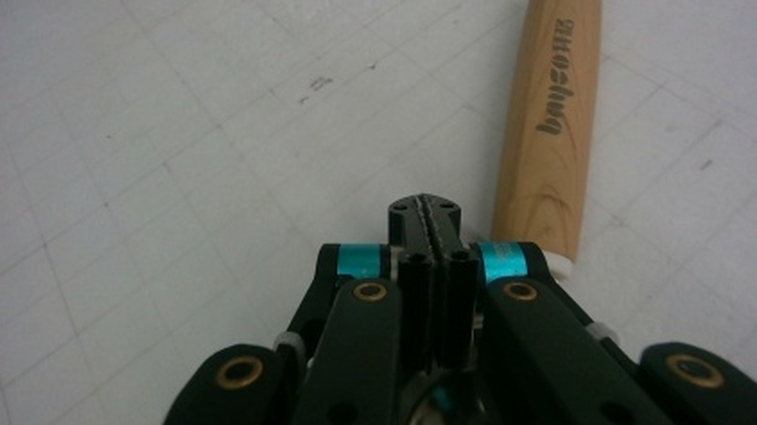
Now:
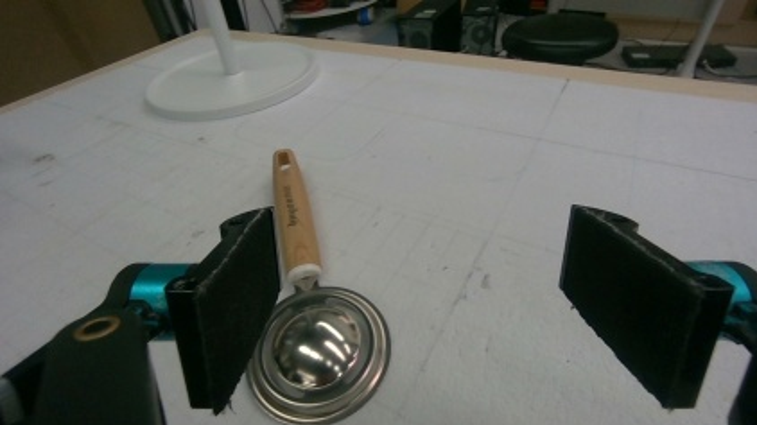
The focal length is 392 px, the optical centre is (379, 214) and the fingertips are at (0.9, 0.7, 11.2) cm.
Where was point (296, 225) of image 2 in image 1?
[559, 132]
